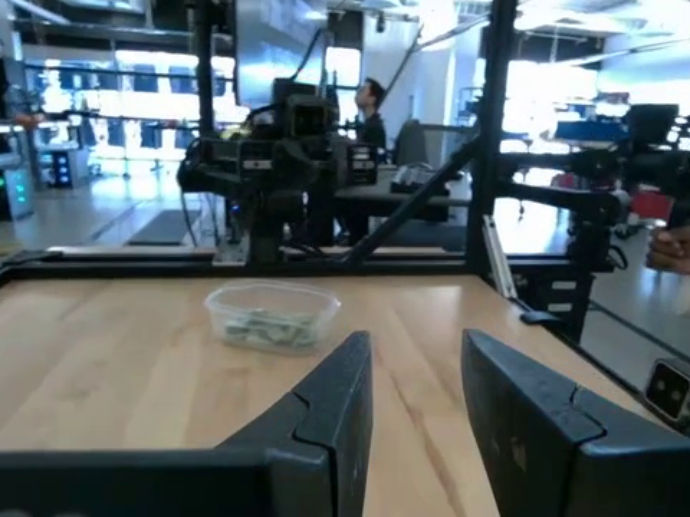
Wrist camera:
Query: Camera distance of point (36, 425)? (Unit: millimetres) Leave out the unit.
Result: 383
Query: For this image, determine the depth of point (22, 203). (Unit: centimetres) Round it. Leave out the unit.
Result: 480
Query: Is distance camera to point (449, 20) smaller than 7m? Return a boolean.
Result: True
